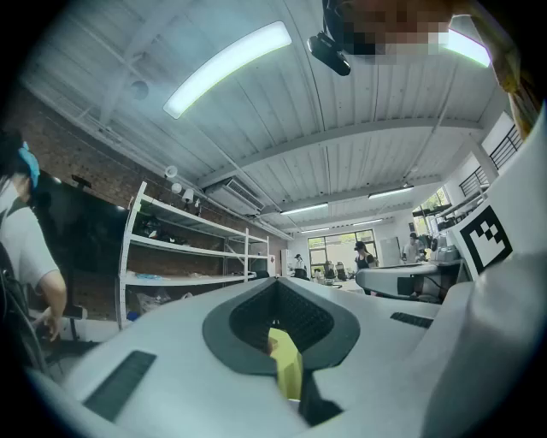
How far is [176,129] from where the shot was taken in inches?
52.72

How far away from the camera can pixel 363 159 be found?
2043 mm

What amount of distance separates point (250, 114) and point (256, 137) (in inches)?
14.09

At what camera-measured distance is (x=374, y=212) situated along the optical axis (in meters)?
4.330

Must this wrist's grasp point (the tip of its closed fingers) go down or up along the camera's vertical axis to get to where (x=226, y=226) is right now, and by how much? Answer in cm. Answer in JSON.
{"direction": "down", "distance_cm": 18.6}

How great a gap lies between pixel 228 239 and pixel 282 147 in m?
2.340

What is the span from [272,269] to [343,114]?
3.828 metres

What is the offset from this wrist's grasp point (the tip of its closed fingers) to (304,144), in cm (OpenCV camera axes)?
(40.4, -103.1, 147.8)

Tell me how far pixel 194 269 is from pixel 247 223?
2123mm

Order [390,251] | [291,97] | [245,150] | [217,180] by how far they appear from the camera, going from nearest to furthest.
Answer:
[291,97] < [245,150] < [217,180] < [390,251]

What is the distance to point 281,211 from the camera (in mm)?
3322

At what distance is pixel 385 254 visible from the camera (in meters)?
5.000

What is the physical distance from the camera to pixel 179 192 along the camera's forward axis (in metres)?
2.025

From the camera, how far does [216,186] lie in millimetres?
2357

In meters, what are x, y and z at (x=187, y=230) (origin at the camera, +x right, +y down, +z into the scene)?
(-1.545, 0.251, 2.055)

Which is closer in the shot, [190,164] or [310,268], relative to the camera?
[190,164]

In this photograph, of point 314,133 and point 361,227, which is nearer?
point 314,133

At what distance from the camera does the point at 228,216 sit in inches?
125.45

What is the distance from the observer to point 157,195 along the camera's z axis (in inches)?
64.38

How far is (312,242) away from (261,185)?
483.8 centimetres

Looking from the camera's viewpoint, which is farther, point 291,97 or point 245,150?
point 245,150

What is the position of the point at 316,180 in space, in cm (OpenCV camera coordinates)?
(92.7, -79.5, 268.5)

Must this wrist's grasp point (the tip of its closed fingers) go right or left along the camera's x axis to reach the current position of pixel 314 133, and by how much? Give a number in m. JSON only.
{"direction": "right", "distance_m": 0.570}

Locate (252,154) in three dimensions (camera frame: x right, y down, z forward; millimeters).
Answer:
(-346, -999, 1946)

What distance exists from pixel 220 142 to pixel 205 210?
1.450m

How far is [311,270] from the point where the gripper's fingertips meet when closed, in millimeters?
6882

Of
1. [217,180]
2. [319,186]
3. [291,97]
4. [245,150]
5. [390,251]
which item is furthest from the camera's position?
[390,251]
